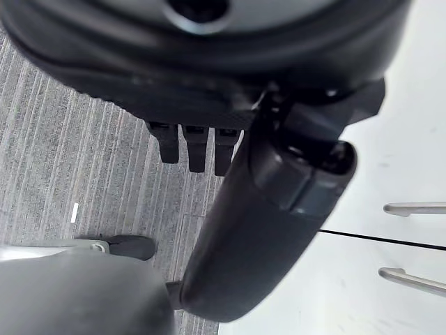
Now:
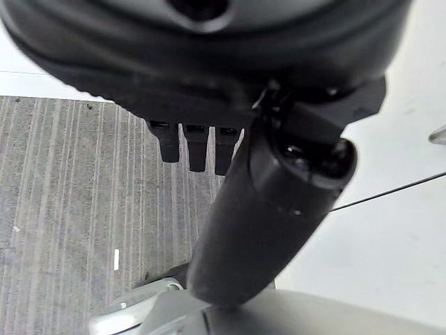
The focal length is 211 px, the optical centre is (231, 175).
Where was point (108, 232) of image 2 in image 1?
[70, 183]
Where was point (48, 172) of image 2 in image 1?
[14, 105]
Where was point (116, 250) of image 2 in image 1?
[76, 204]
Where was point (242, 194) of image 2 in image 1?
on the gripper
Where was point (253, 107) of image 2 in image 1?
on the gripper
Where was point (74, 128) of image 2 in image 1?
hidden
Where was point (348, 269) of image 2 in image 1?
[287, 285]
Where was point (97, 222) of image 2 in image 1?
[60, 171]
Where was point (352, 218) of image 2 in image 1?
hidden
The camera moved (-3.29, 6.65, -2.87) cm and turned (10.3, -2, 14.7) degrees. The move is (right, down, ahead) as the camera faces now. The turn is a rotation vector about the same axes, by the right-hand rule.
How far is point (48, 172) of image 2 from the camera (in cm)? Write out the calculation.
In image 1: (14, 105)
Lens distortion: small
Corrected for the turn = (14, 105) rotated by (-10.3, 2, -14.7) degrees = (27, 199)
Shift in y = 199 - 172 = 27 px
Pixels from centre = 199 - 175 = 24 px
Depth = (focal length * move down - pixels from centre * move ahead) / shift = (211 * 6.65 - 24 * (-2.87)) / 27 = (1403.15 - (-68.88)) / 27 = 1472.03 / 27 = 54.5 cm
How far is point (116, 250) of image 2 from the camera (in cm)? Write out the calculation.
In image 1: (76, 204)
Lens distortion: small
Corrected for the turn = (76, 204) rotated by (-10.3, 2, -14.7) degrees = (96, 282)
Shift in y = 282 - 250 = 32 px
Pixels from centre = 282 - 175 = 107 px
Depth = (focal length * move down - pixels from centre * move ahead) / shift = (211 * 6.65 - 107 * (-2.87)) / 32 = (1403.15 - (-307.09)) / 32 = 1710.24 / 32 = 53.4 cm
